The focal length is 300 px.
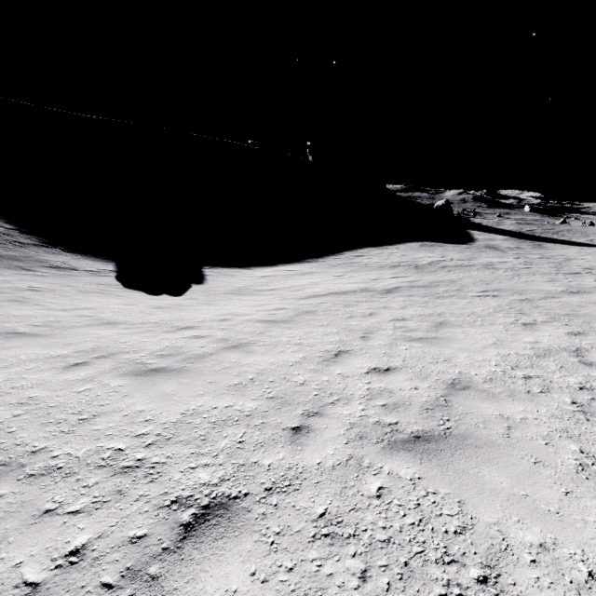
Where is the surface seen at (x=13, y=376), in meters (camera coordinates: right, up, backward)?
(-4.39, -1.22, -4.60)

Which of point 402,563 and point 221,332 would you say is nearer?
point 402,563

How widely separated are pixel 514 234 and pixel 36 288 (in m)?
57.1

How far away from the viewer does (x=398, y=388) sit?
4.59 meters

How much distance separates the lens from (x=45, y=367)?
4973 millimetres

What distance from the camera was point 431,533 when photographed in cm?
228

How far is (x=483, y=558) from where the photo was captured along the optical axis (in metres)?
2.10

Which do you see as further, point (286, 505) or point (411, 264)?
point (411, 264)

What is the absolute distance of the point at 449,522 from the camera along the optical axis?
2369mm

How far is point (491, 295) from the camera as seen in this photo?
39.6ft

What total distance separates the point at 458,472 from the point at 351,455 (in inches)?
40.3

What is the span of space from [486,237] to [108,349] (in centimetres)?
5153

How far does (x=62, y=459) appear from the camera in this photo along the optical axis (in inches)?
113

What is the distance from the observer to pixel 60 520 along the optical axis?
88.9 inches

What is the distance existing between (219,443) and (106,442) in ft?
3.87

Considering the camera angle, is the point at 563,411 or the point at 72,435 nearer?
the point at 72,435

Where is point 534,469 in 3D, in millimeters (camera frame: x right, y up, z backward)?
(2327, -1694, -2938)

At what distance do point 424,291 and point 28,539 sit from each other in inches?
544

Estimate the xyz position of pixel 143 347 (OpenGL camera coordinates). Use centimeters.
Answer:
(-313, -101, -604)

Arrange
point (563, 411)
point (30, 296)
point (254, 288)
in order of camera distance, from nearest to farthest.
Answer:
1. point (563, 411)
2. point (30, 296)
3. point (254, 288)

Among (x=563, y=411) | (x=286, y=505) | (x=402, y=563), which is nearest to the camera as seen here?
(x=402, y=563)

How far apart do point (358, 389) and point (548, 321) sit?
7323 millimetres

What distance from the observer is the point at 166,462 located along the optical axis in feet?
9.60
